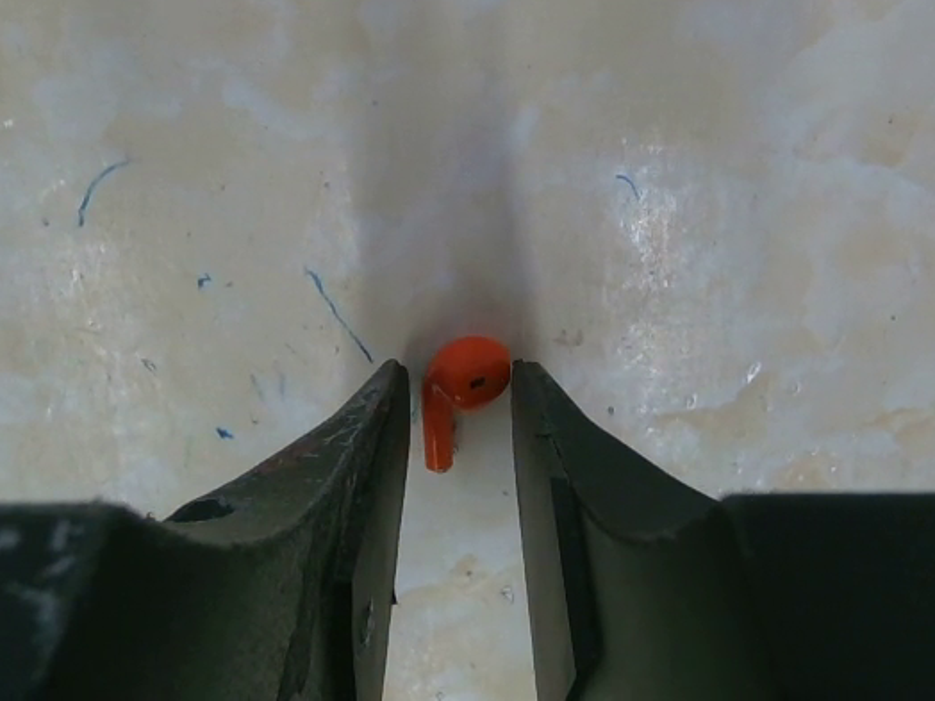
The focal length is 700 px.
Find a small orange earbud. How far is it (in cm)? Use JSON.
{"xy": [468, 375], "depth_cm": 14.5}
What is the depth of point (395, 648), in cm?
17.1
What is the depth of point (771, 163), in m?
0.14
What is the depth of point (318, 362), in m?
0.15
